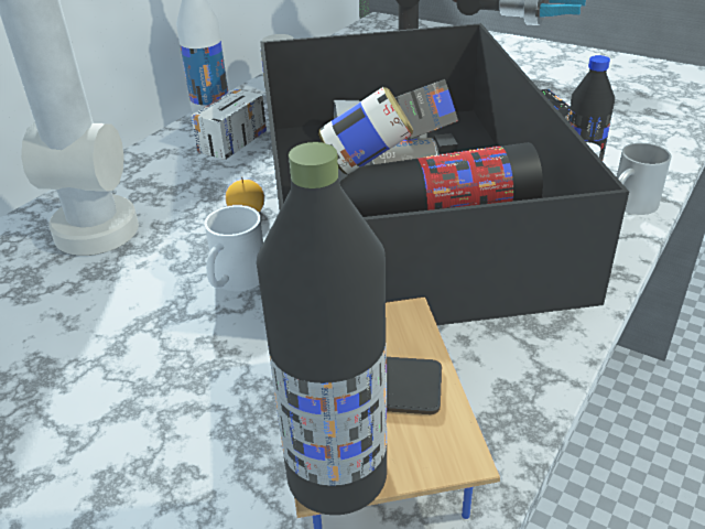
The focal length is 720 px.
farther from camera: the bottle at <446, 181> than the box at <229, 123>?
No.
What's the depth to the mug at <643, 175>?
Approximately 105.6cm.
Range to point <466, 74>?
Approximately 135.4cm.
